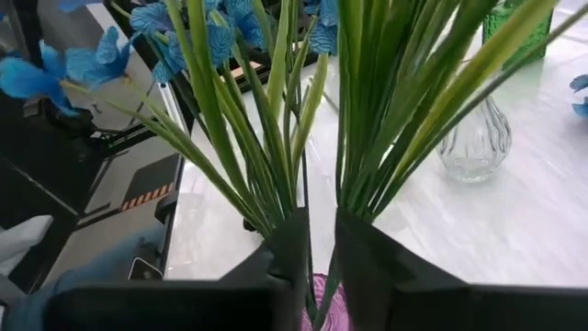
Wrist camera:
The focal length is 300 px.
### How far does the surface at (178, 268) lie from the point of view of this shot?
The surface at (178, 268) sits about 33.6 cm away.

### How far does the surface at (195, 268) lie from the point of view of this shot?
The surface at (195, 268) sits about 32.8 cm away.

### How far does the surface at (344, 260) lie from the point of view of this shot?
The surface at (344, 260) sits about 9.2 cm away.

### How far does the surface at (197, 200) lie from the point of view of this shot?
The surface at (197, 200) sits about 41.5 cm away.

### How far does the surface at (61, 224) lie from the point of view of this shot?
The surface at (61, 224) sits about 202.6 cm away.

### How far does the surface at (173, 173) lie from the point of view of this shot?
The surface at (173, 173) sits about 216.9 cm away.

